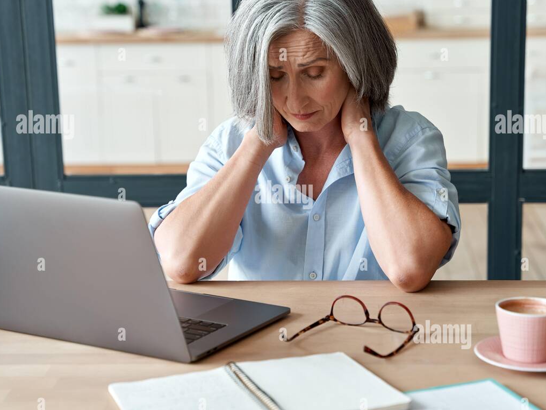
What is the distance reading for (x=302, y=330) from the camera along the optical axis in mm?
1077

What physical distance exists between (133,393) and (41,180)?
5.85 feet

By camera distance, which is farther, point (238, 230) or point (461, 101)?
point (461, 101)

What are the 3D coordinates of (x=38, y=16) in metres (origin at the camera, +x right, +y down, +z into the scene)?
(-0.74, -0.60, 2.43)

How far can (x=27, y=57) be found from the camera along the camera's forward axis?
8.07 feet

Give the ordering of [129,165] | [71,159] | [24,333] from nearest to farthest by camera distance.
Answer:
1. [24,333]
2. [71,159]
3. [129,165]

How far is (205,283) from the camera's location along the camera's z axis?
1.37 meters

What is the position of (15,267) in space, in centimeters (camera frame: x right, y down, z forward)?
(-35, 9, 105)

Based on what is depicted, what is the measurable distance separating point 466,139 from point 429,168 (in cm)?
146

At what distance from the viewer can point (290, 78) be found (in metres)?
1.45

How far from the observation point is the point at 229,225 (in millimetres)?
1466

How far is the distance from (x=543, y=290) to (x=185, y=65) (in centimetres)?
298

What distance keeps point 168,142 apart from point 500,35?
70.5 inches

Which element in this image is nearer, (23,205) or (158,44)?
(23,205)

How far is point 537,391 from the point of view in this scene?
87 cm

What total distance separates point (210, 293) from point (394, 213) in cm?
36

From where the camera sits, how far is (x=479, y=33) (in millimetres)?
2737

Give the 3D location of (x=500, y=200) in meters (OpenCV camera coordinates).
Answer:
(0.74, -0.01, 2.45)

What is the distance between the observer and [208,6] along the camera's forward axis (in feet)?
9.95

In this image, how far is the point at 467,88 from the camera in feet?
9.62

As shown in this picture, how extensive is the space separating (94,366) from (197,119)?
3.07m

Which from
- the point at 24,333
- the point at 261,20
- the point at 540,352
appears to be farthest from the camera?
the point at 261,20

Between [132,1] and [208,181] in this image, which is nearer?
[208,181]
